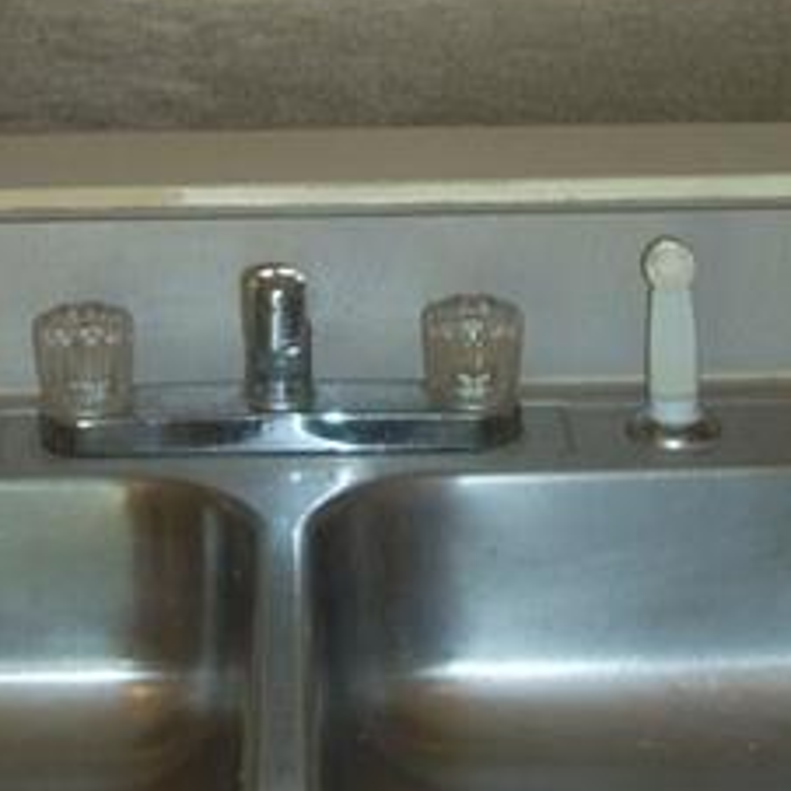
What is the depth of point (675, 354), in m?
1.49
